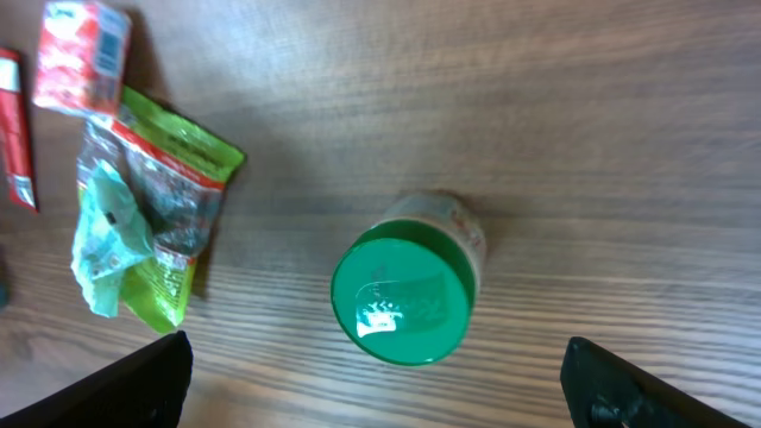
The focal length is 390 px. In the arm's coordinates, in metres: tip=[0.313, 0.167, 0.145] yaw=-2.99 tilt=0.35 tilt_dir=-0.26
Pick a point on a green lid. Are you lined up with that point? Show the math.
Green lid: pixel (402, 287)
Spot straight below the gripper: (435, 246)
Gap right in the image ≈ -0.012 m
Gap up in the image ≈ -0.017 m
Image right, in the arm's axes = (cos(yaw), sin(yaw)) = (cos(-2.99), sin(-2.99)) = (-0.989, -0.151)
Image up, in the arm's axes = (-sin(yaw), cos(yaw)) = (0.151, -0.989)
Move = gap right × image right + gap up × image up = -0.012 × (-0.989, -0.151) + (-0.017) × (0.151, -0.989) = (0.009, 0.019) m
Goal = tip + move = (0.313, 0.167) + (0.009, 0.019) = (0.322, 0.186) m
Length of the move = √(0.009² + 0.019²) = 0.021 m
Lined up (within 0.02 m)? 0.021 ≥ 0.02, so no
